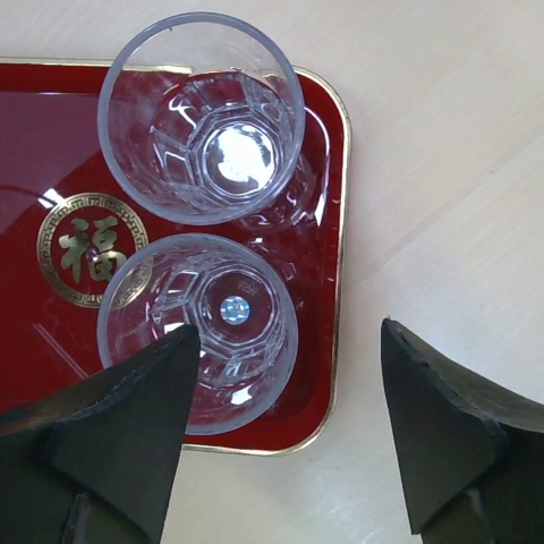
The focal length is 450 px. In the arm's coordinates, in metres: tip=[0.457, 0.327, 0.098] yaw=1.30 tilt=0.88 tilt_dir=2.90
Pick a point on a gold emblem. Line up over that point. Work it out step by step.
Gold emblem: pixel (92, 249)
Going straight down, the gripper lands at: (298, 317)
Gap right in the image ≈ -0.098 m
Gap up in the image ≈ 0.033 m
Image right, in the arm's axes = (cos(yaw), sin(yaw)) = (cos(1.30), sin(1.30)) = (0.267, 0.964)
Image up, in the arm's axes = (-sin(yaw), cos(yaw)) = (-0.964, 0.267)
Move = gap right × image right + gap up × image up = -0.098 × (0.267, 0.964) + 0.033 × (-0.964, 0.267) = (-0.058, -0.086) m
Goal = tip + move = (0.457, 0.327) + (-0.058, -0.086) = (0.399, 0.241) m
Distance to move = √((-0.058)² + (-0.086)²) = 0.104 m
Lined up already (within 0.02 m)? 0.104 ≥ 0.02, so no
